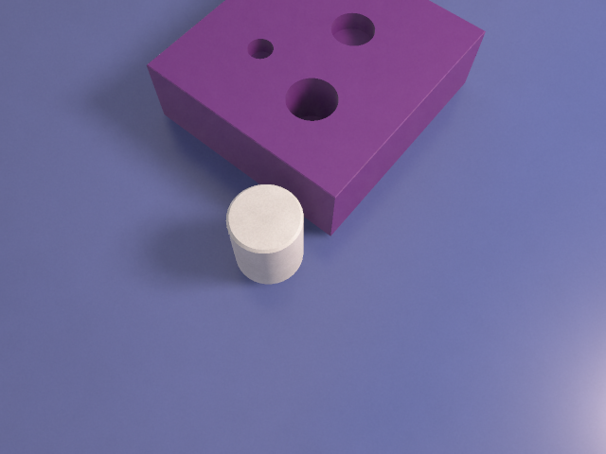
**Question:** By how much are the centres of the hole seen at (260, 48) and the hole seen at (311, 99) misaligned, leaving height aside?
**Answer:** 4.6 cm

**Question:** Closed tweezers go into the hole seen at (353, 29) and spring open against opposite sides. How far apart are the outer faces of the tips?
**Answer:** 2.6 cm

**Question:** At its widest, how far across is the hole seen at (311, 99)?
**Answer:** 2.9 cm

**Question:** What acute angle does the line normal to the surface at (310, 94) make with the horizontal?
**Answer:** 0 degrees

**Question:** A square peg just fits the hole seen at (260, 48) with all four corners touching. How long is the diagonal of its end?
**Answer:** 1.5 cm

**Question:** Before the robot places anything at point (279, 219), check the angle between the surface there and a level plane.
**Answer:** 0 degrees

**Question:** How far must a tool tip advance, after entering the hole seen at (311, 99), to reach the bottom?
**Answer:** 3.4 cm

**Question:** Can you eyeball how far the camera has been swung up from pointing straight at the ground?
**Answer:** 25 degrees

